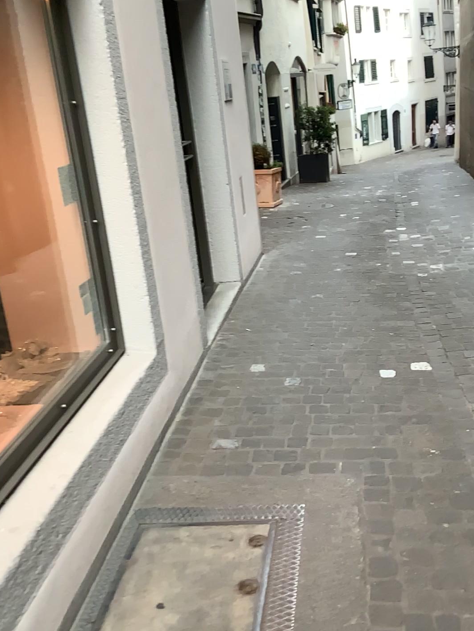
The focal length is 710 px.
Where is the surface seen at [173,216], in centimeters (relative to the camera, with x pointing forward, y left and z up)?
(360, 32, 50)

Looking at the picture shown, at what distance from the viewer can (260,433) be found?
3.16m

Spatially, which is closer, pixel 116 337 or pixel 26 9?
pixel 26 9

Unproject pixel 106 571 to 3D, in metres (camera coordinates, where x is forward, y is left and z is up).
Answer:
(2.35, 0.42, -0.82)

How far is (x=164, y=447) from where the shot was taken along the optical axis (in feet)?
10.3

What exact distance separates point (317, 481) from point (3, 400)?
121 centimetres

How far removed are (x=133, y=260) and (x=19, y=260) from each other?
476 millimetres

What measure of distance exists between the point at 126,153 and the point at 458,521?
1916 mm

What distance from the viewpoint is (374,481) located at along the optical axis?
2.70 m

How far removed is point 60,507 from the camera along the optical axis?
2.17 m

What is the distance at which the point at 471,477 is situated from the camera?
8.74 ft

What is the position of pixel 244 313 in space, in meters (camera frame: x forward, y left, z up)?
(4.93, -0.05, 0.01)

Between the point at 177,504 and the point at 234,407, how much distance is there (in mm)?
854

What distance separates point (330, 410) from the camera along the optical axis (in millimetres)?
3325

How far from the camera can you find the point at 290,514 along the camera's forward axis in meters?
2.54

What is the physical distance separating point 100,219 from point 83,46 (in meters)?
0.69

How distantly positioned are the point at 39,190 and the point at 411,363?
2.07 meters

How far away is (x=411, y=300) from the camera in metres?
4.81

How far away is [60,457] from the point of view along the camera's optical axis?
2.31 metres
